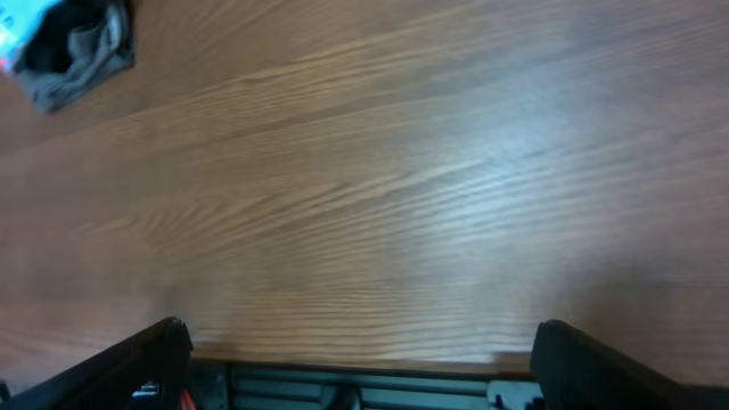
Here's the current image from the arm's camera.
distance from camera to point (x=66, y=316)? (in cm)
61.7
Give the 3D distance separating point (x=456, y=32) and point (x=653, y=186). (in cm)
23.0
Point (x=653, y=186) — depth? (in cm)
30.6
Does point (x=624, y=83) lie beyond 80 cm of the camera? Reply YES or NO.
NO.
